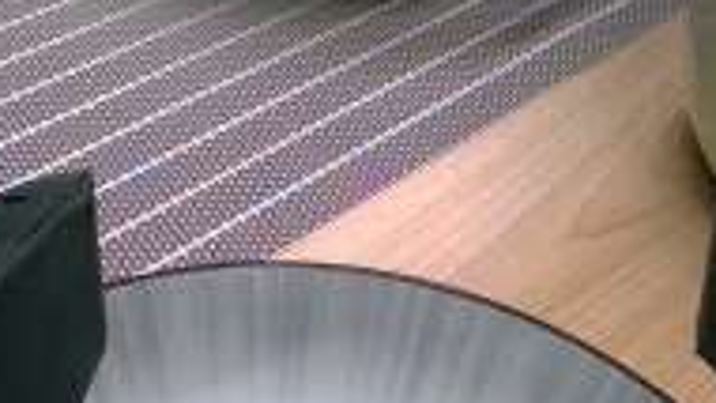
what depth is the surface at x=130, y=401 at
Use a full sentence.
From the viewpoint of this photo, the surface at x=130, y=401 is 0.137 m away.
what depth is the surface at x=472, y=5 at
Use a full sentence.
From the viewpoint of this photo, the surface at x=472, y=5 is 0.246 m away.
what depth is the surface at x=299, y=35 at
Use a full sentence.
From the viewpoint of this photo, the surface at x=299, y=35 is 0.229 m away.
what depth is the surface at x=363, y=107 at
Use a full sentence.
From the viewpoint of this photo, the surface at x=363, y=107 is 0.216 m away.
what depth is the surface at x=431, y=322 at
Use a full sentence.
From the viewpoint of this photo, the surface at x=431, y=322 is 0.139 m away.
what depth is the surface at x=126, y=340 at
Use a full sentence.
From the viewpoint of this photo, the surface at x=126, y=340 is 0.134 m away.
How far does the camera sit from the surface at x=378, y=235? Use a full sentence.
The estimated depth of the surface at x=378, y=235 from the camera is 0.192 m.
